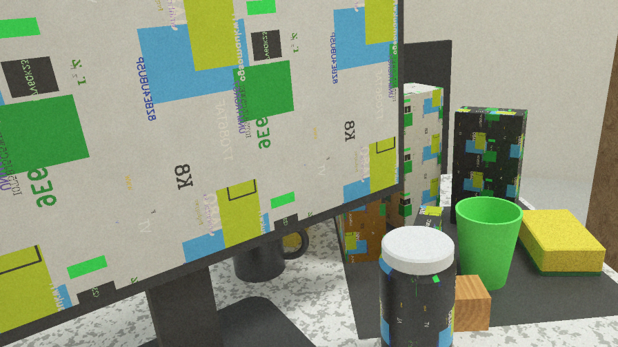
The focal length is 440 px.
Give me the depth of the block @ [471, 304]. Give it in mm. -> 453
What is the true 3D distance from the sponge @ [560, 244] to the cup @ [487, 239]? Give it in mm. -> 115
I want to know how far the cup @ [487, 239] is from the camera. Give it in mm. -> 493
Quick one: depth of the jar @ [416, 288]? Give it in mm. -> 357
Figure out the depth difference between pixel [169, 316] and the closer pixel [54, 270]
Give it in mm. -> 74
